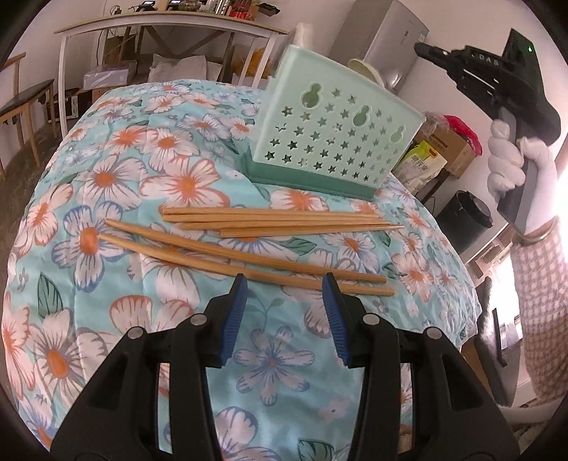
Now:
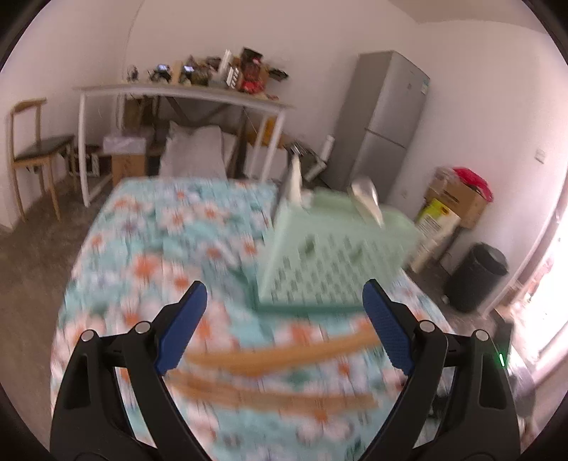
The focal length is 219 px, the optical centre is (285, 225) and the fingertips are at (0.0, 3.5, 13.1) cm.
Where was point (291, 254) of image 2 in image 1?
[294, 104]
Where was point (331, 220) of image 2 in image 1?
[338, 71]
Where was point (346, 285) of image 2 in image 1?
[347, 159]
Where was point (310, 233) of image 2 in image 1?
[315, 82]
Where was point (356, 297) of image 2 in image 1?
[356, 176]
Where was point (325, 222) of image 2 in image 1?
[331, 73]
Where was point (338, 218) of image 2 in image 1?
[344, 70]
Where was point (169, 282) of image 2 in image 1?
[152, 144]
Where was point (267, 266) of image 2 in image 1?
[265, 117]
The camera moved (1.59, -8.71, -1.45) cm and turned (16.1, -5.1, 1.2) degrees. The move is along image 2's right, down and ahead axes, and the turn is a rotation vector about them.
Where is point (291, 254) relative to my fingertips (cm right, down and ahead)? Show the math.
Match in image 1: (294, 104)
Lens distortion: too large to triangulate
Estimated depth: about 20.5 cm
Right of the camera = (x - centre x) * depth / focal length = (291 - 285) * 20.5 / 219 = 0.6 cm
Down from the camera = (y - centre y) * depth / focal length = (254 - 225) * 20.5 / 219 = 2.7 cm
Offset = (right, down, depth) - fingertips = (0.6, 2.7, 20.5) - (0.0, 3.5, 13.1) = (0.6, -0.8, 7.4) cm
Between the fingers? no
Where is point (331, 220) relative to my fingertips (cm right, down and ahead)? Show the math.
Match in image 1: (338, 71)
Lens distortion: too large to triangulate
Estimated depth: about 19.1 cm
Right of the camera = (x - centre x) * depth / focal length = (331 - 285) * 19.1 / 219 = 4.0 cm
Down from the camera = (y - centre y) * depth / focal length = (220 - 225) * 19.1 / 219 = -0.4 cm
Offset = (right, down, depth) - fingertips = (4.0, -0.4, 19.1) - (0.0, 3.5, 13.1) = (4.0, -3.9, 6.0) cm
Between the fingers? no
